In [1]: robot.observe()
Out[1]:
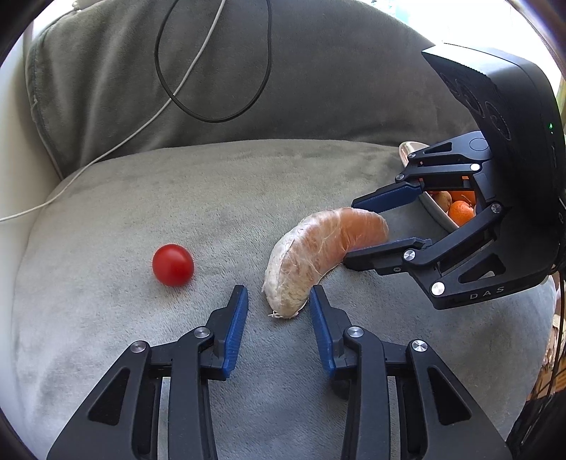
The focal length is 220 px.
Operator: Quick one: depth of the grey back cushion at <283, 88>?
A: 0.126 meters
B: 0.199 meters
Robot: B: 0.199 meters
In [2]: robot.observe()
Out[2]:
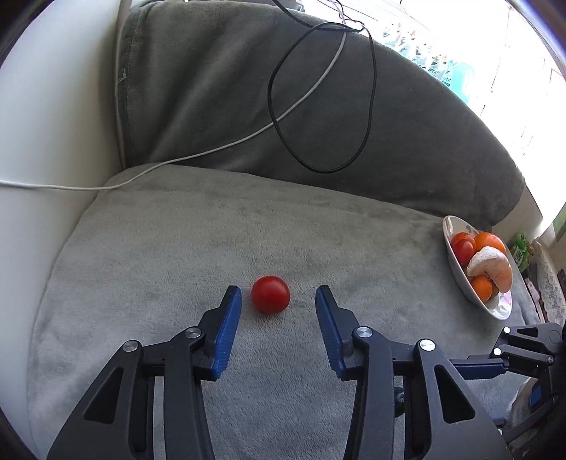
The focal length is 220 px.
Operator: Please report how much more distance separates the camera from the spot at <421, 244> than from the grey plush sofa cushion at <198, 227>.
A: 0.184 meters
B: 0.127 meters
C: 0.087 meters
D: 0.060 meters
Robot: D: 0.060 meters
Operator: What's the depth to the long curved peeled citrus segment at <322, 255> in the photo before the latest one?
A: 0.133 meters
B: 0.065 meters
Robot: A: 0.133 meters
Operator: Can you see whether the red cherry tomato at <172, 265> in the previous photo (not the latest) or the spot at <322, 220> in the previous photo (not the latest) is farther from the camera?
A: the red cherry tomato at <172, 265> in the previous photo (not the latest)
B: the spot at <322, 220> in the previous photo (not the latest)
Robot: B: the spot at <322, 220> in the previous photo (not the latest)
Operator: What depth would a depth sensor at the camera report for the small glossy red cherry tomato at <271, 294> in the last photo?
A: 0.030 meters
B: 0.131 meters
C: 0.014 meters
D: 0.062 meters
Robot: B: 0.131 meters
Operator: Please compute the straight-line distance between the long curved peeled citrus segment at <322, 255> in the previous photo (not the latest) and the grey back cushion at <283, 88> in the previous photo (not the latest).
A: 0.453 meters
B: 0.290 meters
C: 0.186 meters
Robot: C: 0.186 meters
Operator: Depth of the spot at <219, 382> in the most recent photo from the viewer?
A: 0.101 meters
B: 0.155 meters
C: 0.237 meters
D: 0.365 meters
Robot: A: 0.101 meters
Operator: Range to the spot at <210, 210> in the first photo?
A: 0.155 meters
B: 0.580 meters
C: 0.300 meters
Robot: A: 0.155 meters
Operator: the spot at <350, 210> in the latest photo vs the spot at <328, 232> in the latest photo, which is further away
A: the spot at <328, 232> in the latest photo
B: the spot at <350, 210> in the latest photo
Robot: B: the spot at <350, 210> in the latest photo
